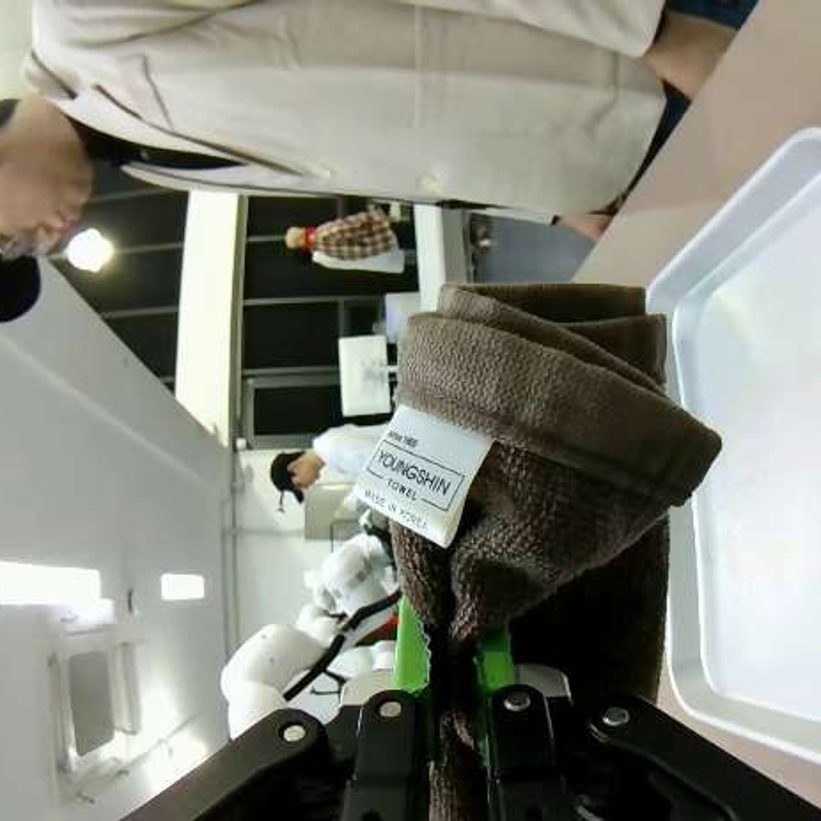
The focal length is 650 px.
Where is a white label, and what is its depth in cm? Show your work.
Location: (422, 465)
Edge pixels: (399, 522), (441, 421)
Size in the image = sqrt((441 - 399)^2 + (522 - 421)^2) = 109 px
Real size: about 1.9 cm
Depth = focal length * real size / size in the image = 650 * 1.9 / 109 = 11.3 cm
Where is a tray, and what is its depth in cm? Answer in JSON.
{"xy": [809, 648], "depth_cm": 34.6}
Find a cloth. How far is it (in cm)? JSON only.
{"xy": [545, 367], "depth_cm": 10.2}
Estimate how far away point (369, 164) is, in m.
0.636
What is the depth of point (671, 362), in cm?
52.9
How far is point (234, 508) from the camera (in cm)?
516.4
